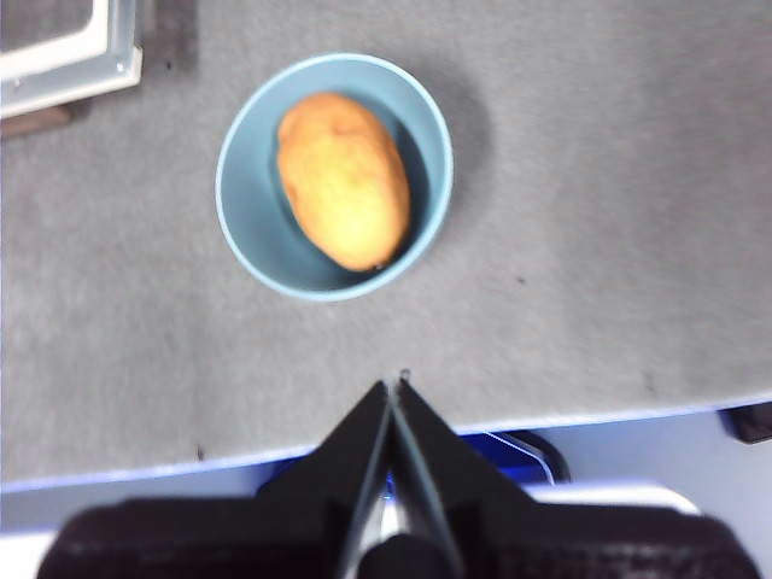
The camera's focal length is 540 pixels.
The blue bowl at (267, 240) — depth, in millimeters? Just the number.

288

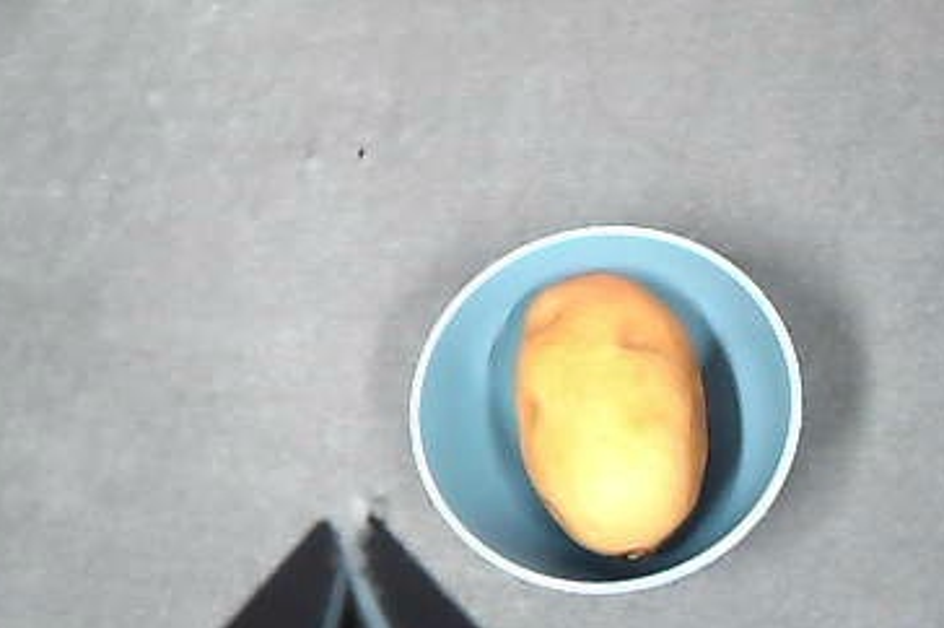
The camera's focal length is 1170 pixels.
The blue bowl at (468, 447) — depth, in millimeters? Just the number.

399

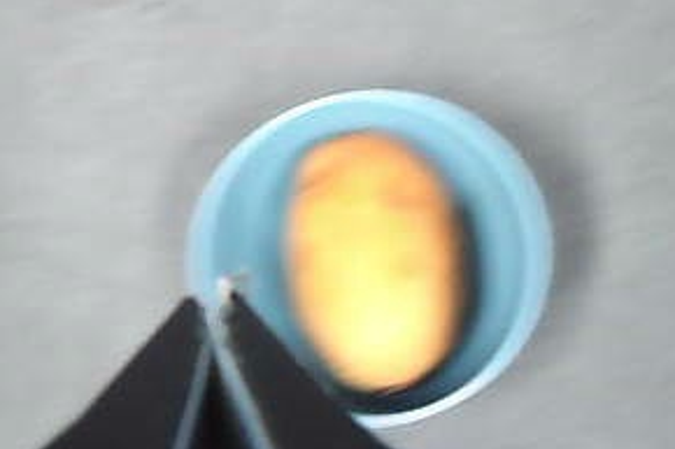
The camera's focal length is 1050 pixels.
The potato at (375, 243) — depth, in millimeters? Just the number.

353

